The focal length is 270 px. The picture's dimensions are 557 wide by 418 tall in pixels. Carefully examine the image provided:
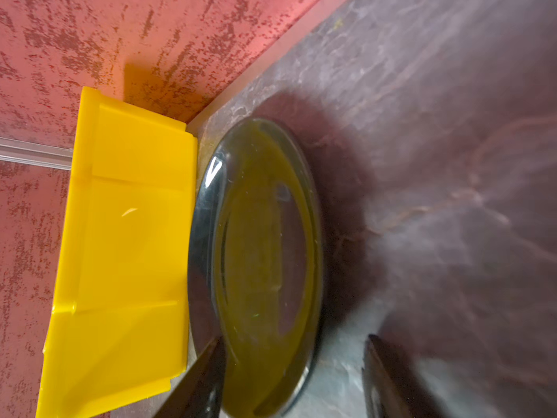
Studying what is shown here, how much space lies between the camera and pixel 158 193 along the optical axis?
0.248m

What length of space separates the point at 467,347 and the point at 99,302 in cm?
23.3

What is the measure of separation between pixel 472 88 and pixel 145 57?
256 mm

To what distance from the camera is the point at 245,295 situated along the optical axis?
0.523 feet

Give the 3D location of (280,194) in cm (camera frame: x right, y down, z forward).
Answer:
(0.1, -0.7, 13.7)

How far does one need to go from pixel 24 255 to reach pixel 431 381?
726 millimetres

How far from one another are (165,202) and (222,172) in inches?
3.86

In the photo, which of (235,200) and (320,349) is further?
(235,200)

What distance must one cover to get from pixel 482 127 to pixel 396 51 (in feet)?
0.147

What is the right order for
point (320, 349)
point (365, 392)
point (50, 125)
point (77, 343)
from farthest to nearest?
point (50, 125), point (77, 343), point (320, 349), point (365, 392)

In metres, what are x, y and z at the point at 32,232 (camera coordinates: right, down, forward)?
(-0.494, 0.043, 0.562)

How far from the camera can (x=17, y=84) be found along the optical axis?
303 millimetres

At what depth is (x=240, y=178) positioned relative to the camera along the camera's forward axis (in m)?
0.168

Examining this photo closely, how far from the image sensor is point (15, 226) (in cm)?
54.8

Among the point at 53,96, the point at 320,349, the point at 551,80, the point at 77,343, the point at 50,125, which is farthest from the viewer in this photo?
the point at 50,125

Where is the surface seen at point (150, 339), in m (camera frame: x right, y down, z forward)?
(-0.106, 0.102, 0.230)

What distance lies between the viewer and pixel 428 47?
0.089m

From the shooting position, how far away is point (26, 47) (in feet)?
0.771

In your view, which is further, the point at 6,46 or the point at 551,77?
the point at 6,46

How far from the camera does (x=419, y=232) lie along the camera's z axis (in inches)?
3.41

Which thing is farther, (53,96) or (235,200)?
(53,96)

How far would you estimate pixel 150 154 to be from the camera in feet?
0.813

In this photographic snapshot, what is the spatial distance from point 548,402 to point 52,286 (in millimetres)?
748
